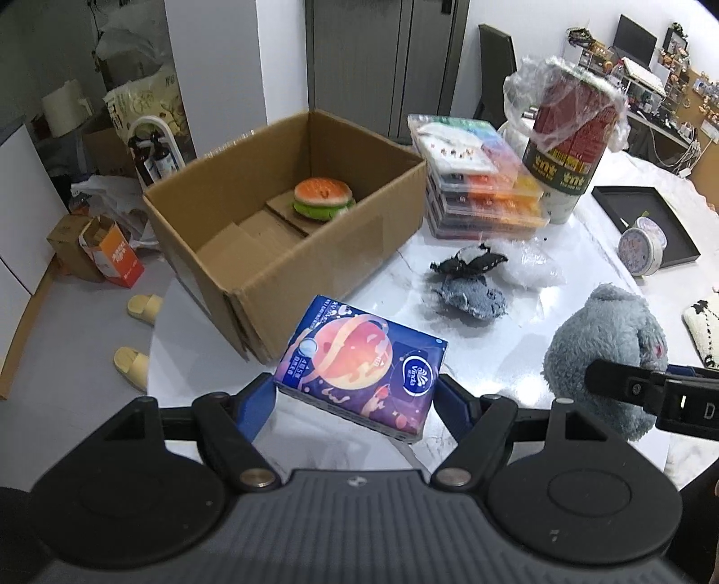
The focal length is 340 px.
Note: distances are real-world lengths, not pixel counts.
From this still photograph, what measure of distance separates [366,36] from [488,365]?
1.708 m

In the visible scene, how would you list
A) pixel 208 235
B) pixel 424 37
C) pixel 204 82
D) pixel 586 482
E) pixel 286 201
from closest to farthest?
pixel 586 482 → pixel 208 235 → pixel 286 201 → pixel 204 82 → pixel 424 37

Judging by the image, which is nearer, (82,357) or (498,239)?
(498,239)

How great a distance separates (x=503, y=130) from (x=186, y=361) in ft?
4.618

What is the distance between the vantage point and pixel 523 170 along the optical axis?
344 millimetres

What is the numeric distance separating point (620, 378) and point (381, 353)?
121 millimetres

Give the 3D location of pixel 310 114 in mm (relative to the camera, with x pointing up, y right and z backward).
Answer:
(200, -48, -317)

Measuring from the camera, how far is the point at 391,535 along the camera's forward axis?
0.044 metres

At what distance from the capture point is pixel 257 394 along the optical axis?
11.9 centimetres

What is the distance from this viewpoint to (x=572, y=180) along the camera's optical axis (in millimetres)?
323

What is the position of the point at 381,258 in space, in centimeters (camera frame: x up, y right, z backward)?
(3.6, 2.2, -28.7)

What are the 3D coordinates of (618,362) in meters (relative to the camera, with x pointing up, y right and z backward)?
(-0.032, 0.136, -0.132)

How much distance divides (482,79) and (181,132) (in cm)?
145.1

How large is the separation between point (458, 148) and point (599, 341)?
27.9 cm

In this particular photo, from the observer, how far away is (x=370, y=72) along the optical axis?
1.453 meters

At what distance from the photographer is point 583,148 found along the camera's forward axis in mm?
286

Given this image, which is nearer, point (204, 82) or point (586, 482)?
point (586, 482)

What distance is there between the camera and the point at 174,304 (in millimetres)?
287

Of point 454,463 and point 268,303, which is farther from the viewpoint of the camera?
point 268,303

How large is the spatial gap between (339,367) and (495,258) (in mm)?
208

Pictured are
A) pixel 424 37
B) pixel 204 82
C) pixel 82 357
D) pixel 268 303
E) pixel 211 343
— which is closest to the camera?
pixel 268 303

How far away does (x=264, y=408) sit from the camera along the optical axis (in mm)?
122

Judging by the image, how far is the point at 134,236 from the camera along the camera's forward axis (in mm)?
1087
